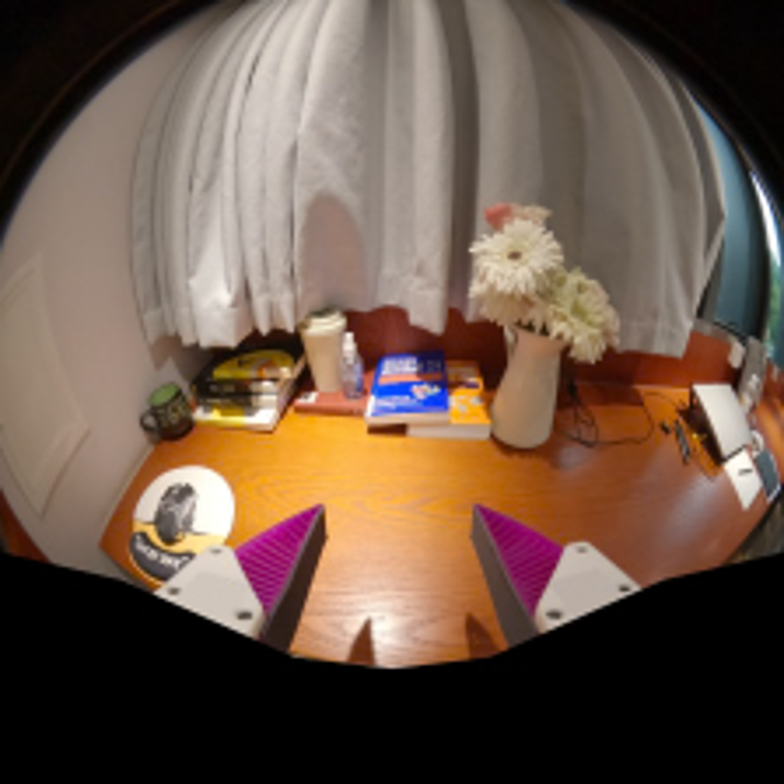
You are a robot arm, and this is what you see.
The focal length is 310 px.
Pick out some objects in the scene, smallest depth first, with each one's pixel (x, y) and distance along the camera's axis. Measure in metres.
1. white flower: [579, 309], 0.337 m
2. white flower: [533, 215], 0.337 m
3. white flower: [498, 306], 0.389 m
4. round mouse pad: [190, 509], 0.396 m
5. white vase: [523, 411], 0.482 m
6. dark green mug: [166, 418], 0.501 m
7. white paper cup: [323, 334], 0.541 m
8. clear plastic bottle: [351, 362], 0.556 m
9. black cable: [582, 414], 0.575 m
10. orange book: [467, 393], 0.584 m
11. blue book: [407, 386], 0.585 m
12. red book: [306, 400], 0.610 m

